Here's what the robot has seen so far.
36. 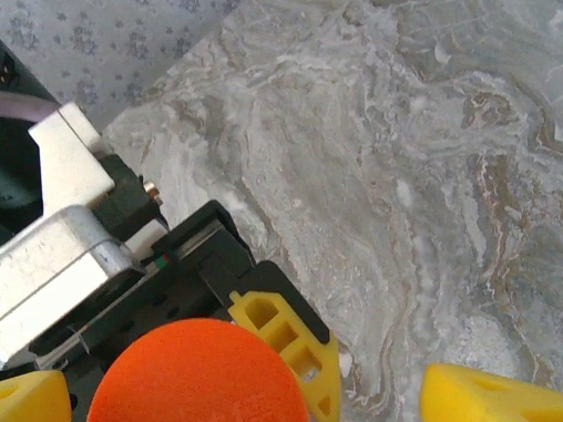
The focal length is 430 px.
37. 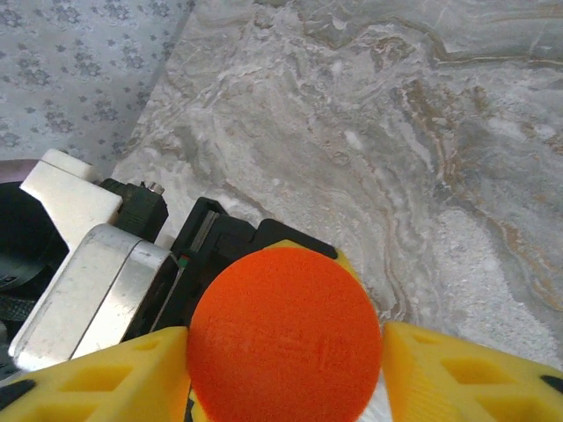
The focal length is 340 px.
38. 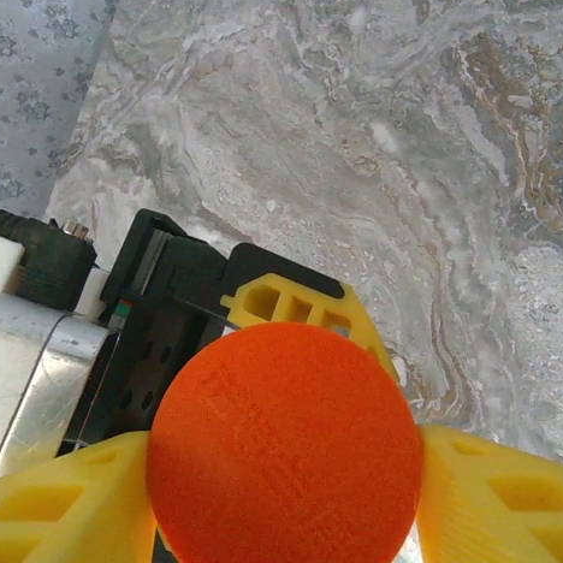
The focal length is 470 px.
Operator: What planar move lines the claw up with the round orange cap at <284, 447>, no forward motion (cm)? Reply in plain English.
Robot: The end effector points straight at the round orange cap at <284, 447> after shifting 0.0cm to the left and 1.1cm up.
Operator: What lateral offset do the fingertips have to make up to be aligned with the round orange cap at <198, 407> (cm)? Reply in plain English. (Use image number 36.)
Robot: The left-right offset of the round orange cap at <198, 407> with respect to the end effector is 1.0cm to the left.
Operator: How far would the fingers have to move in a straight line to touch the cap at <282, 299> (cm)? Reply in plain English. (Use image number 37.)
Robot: The Euclidean distance from the gripper fingertips to the cap at <282, 299> is 1.5cm.
